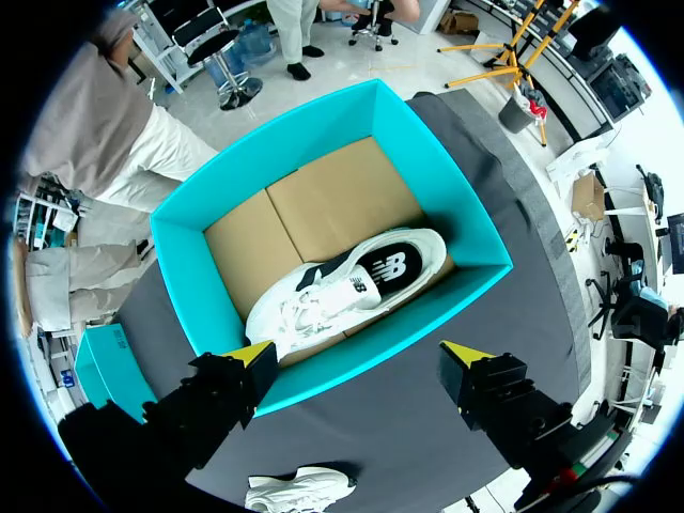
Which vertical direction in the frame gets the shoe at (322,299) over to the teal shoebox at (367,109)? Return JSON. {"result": "up"}
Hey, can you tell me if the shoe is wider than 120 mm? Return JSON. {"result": false}
